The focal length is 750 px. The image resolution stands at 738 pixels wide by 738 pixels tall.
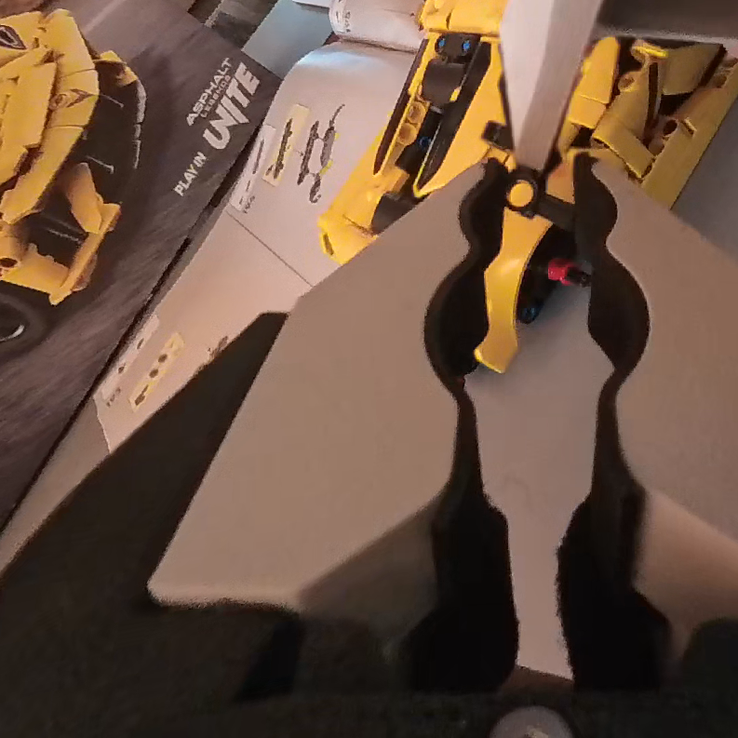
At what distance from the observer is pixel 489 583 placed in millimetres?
217

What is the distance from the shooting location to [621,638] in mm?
184

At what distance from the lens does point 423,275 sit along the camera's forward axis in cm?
10.1

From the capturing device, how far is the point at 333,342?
9.4cm

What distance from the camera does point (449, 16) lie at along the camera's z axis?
0.787ft

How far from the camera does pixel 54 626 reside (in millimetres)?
73
